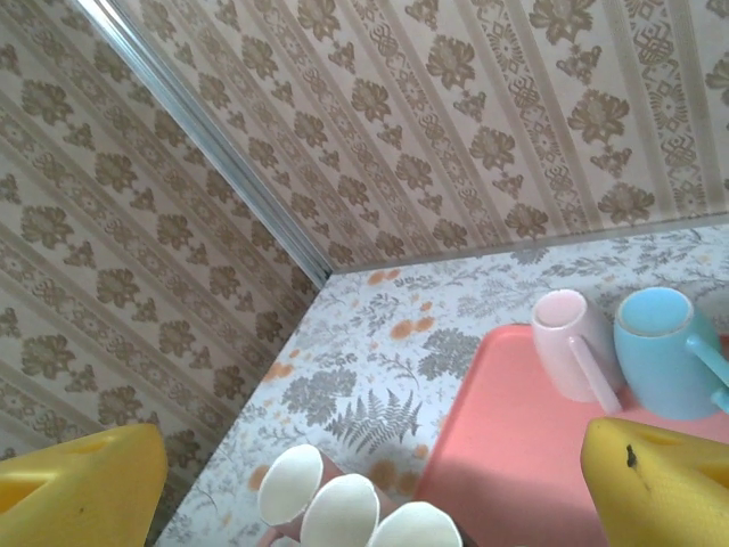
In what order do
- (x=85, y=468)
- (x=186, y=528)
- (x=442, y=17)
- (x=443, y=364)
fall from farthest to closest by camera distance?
(x=186, y=528), (x=443, y=364), (x=442, y=17), (x=85, y=468)

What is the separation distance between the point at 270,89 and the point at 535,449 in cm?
65.2

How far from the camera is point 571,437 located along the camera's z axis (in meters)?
0.437

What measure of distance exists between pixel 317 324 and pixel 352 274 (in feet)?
0.450

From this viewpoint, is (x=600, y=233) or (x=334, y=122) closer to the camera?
(x=600, y=233)

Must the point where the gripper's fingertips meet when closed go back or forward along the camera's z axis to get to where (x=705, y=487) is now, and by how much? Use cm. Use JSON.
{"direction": "back", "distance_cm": 3.0}

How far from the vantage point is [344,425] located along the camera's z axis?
2.059ft

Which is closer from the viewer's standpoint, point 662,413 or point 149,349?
point 662,413

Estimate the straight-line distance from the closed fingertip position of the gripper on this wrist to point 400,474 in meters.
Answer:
0.471

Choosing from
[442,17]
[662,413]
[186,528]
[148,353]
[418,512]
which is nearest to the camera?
[418,512]

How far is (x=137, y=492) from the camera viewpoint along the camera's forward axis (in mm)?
84

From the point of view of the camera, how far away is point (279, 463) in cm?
47.9

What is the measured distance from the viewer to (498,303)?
0.633 metres

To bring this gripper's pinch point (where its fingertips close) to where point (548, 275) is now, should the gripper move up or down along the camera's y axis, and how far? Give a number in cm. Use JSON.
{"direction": "up", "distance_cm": 3.3}

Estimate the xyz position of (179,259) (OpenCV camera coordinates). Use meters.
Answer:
(-0.345, -0.025, 0.813)

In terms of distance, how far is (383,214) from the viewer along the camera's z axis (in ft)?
2.745

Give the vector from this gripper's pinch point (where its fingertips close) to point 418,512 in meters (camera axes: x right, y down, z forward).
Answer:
(0.040, 0.157, 0.263)

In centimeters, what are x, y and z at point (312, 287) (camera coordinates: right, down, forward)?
(-12.8, 3.4, 103.7)

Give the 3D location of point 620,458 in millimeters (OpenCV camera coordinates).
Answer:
(46, 34, 81)

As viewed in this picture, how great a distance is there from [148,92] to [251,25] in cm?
26.3

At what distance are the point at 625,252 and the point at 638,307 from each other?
22.2 centimetres

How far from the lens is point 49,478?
2.72 inches

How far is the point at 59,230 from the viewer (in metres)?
0.679

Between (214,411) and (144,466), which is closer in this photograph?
(144,466)

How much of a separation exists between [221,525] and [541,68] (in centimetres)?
73.2

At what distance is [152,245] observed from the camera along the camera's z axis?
779mm

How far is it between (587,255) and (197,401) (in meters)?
0.698
